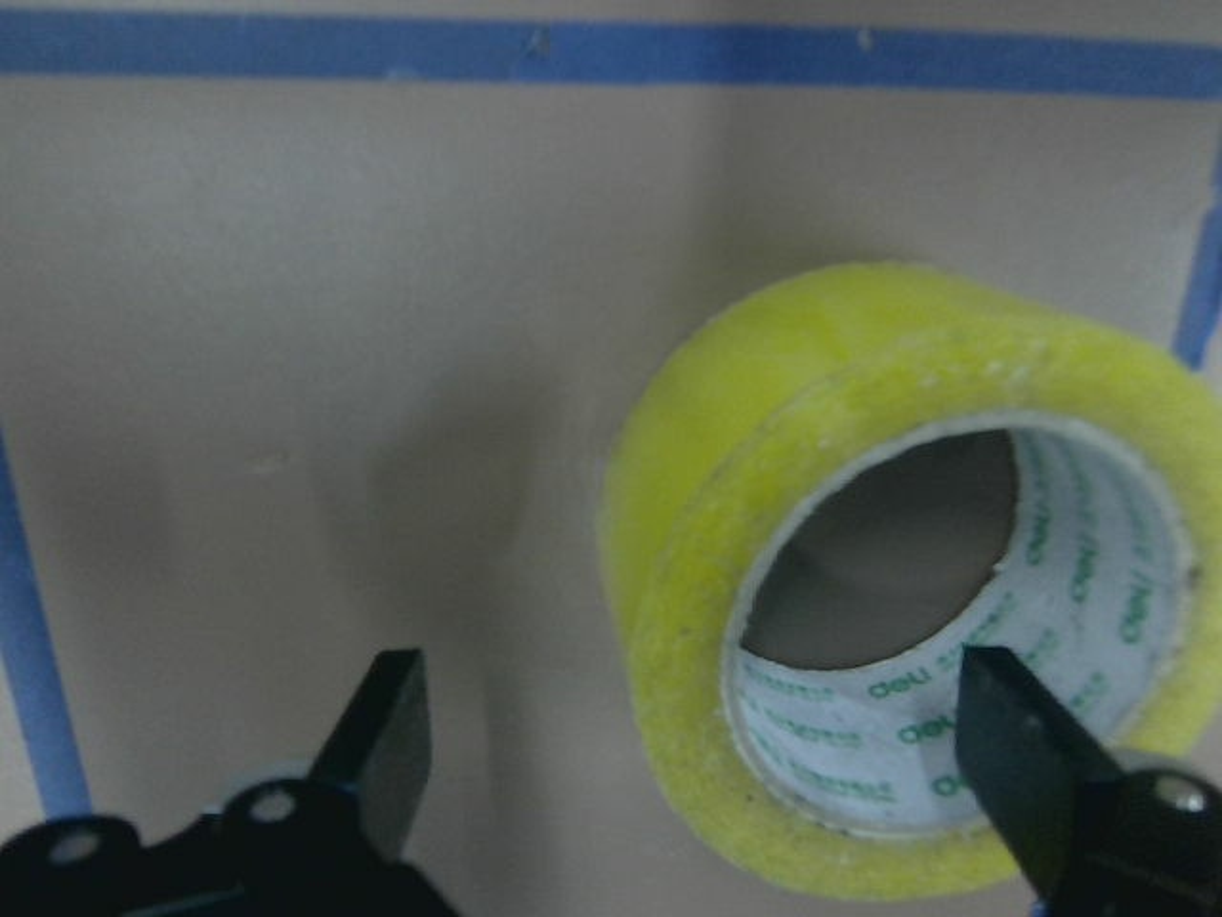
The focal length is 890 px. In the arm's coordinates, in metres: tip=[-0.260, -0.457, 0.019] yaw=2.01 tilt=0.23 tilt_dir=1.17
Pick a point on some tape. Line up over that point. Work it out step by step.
Tape: pixel (812, 772)
Going straight down, the gripper lands at: (690, 672)
Offset right in the image ≈ 0.022 m
Offset up in the image ≈ -0.021 m
Image right, in the arm's axes = (cos(yaw), sin(yaw)) = (cos(2.01), sin(2.01)) = (-0.425, 0.905)
Image up, in the arm's axes = (-sin(yaw), cos(yaw)) = (-0.905, -0.425)
Move = offset right × image right + offset up × image up = 0.022 × (-0.425, 0.905) + (-0.021) × (-0.905, -0.425) = (0.010, 0.029) m
Target = tip + move = (-0.260, -0.457) + (0.010, 0.029) = (-0.250, -0.428) m
Length of the move = √(0.010² + 0.029²) = 0.031 m
Already lined up (within 0.02 m)? 0.031 ≥ 0.02, so no
